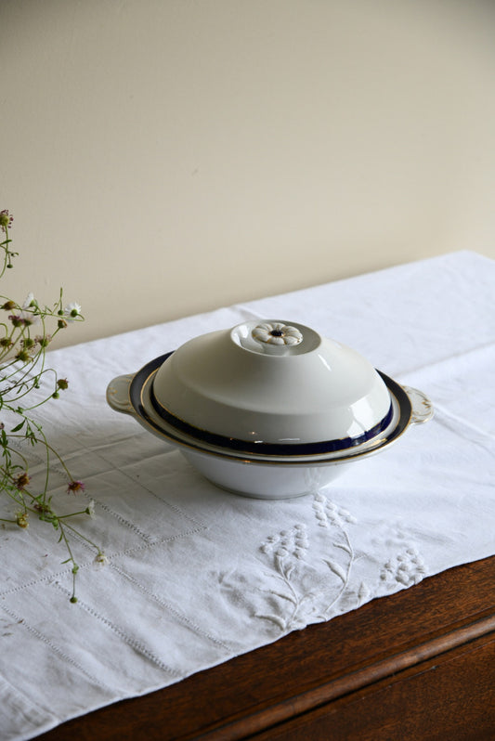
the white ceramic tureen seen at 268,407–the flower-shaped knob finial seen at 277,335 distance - 9 centimetres.
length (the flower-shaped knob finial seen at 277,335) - 4 centimetres.
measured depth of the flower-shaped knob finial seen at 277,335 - 102 centimetres.
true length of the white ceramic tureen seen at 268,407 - 27 centimetres.
